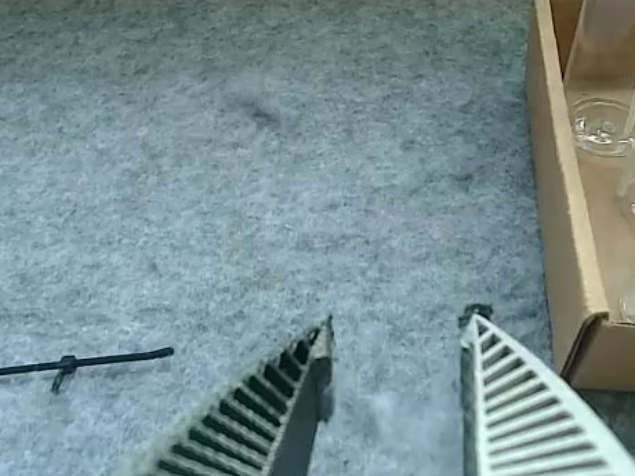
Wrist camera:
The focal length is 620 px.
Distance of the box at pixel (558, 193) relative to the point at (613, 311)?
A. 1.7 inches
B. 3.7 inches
A

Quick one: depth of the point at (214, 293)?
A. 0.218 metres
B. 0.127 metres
A

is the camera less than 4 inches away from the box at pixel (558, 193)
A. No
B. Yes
A

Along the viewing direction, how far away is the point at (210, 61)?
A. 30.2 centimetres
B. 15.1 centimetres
A

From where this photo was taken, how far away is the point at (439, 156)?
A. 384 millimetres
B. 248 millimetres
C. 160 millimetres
B

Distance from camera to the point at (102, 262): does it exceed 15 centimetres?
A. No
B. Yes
B

